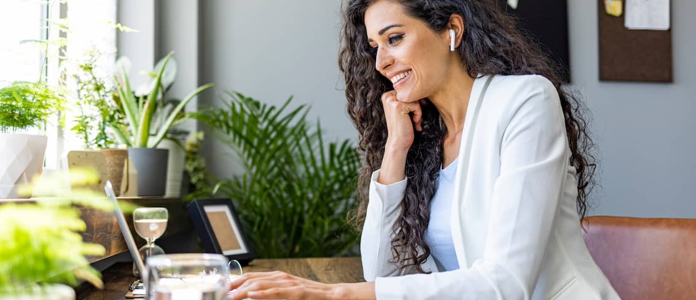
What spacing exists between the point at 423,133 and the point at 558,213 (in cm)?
62

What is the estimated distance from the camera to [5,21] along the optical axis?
1786 mm

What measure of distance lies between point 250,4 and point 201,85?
19.4 inches

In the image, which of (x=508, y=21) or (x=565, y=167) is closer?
(x=565, y=167)

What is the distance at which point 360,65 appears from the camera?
6.74ft

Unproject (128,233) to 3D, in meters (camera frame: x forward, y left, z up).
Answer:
(1.14, 0.36, -0.14)

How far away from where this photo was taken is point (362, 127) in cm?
206

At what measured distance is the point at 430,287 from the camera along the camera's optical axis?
1.25 metres

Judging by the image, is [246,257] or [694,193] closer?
[246,257]

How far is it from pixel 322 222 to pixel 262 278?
2102 mm

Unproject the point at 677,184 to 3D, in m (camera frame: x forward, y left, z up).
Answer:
(4.01, -1.88, -0.20)

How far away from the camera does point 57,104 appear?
1549mm

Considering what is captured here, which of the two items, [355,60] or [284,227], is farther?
[284,227]

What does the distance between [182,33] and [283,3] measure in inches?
22.7

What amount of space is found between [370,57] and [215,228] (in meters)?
0.74

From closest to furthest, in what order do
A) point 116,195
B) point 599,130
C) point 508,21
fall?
point 508,21 < point 116,195 < point 599,130

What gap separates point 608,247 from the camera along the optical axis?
1.68m

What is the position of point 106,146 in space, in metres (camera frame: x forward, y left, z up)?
(2.33, 0.80, 0.01)

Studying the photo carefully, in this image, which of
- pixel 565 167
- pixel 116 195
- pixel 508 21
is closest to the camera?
pixel 565 167

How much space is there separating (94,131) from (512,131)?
59.3 inches

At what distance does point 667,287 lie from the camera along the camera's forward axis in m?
1.55

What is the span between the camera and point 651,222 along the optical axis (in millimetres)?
1611

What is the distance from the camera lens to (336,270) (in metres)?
2.16
